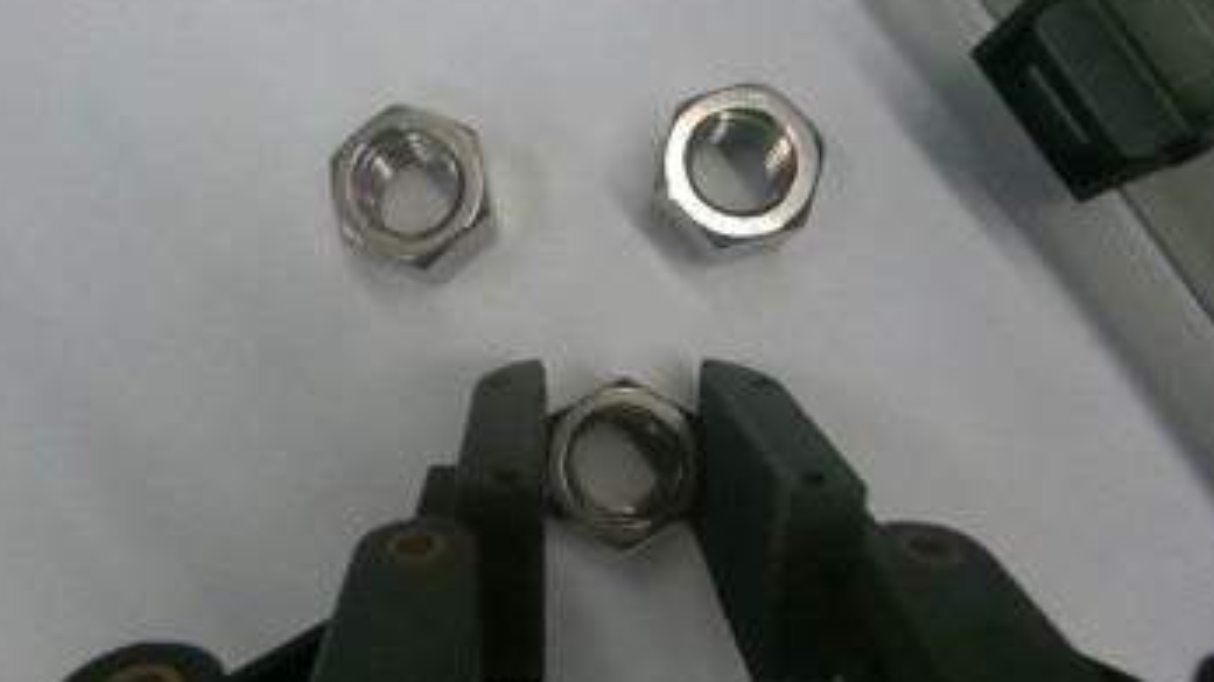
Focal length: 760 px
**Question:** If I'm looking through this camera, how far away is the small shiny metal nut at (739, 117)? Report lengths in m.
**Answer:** Roughly 0.10 m from the viewpoint.

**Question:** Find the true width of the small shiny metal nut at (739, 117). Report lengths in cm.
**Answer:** Around 2 cm, I'd say.

